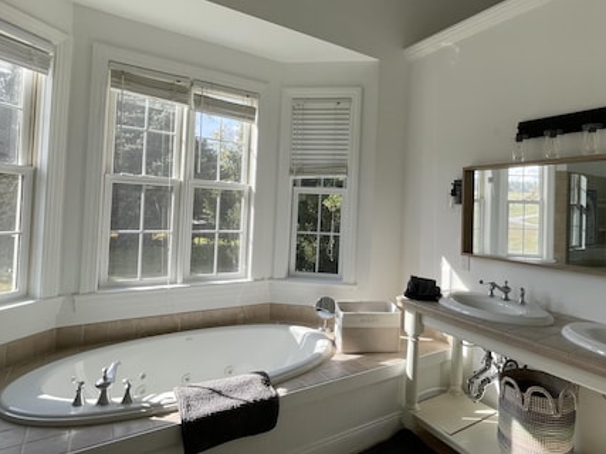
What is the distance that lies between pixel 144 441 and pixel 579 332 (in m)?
1.81

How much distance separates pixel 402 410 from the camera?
2.31 metres

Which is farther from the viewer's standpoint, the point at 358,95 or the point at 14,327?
the point at 358,95

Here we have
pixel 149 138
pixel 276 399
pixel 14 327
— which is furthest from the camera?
pixel 149 138

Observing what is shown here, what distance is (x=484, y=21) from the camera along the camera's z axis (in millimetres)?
2148

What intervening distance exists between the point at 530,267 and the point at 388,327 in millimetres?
917

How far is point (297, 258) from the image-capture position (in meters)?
3.10

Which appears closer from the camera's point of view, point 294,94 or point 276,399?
point 276,399

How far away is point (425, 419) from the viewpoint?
2188 mm

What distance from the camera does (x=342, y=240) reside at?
2934 millimetres

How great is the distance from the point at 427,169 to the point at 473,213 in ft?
1.67

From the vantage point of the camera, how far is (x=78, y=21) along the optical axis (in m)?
2.43

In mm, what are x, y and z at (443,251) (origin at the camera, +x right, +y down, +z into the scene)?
(973, 167, 2539)

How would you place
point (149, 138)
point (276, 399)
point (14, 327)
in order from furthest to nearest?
point (149, 138)
point (14, 327)
point (276, 399)

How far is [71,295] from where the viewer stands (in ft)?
8.28

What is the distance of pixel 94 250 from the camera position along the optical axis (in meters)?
2.55

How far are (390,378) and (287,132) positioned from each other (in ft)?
6.16

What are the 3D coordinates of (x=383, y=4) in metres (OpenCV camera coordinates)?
(0.59, -1.59, 2.61)

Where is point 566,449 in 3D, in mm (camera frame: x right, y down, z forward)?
(1204, 1008, 1652)

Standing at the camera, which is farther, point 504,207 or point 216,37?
point 216,37

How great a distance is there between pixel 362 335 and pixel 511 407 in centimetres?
91

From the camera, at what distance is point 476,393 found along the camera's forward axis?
2181 mm

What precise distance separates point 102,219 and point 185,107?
2.92 ft
